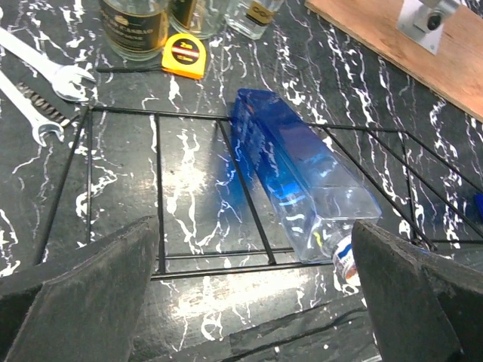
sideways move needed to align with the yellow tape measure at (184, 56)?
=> Left: 4.0 in.
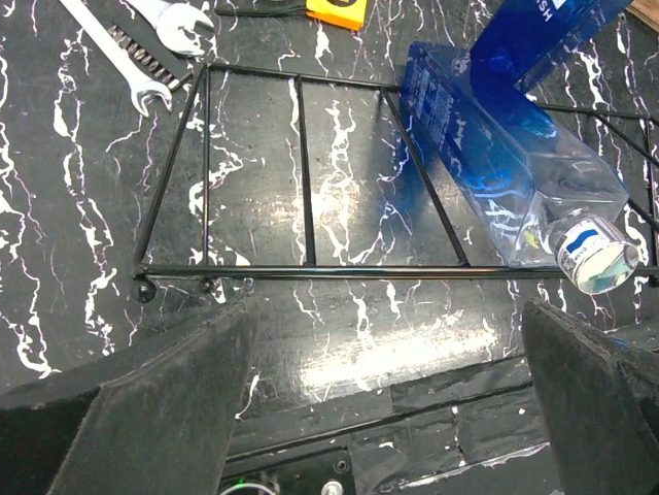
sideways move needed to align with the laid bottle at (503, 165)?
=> Right: 2.6 in.
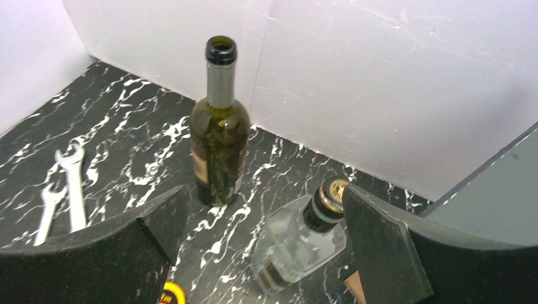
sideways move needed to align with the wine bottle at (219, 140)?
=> Left: 2.1 in.
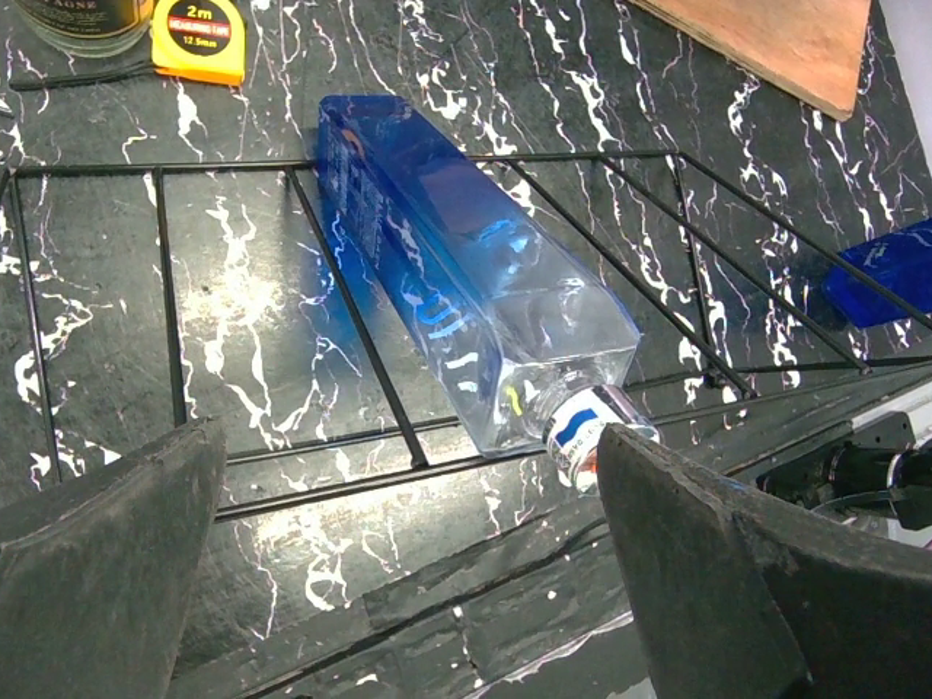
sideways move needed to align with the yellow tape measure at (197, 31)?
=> Left: 5.5 in.
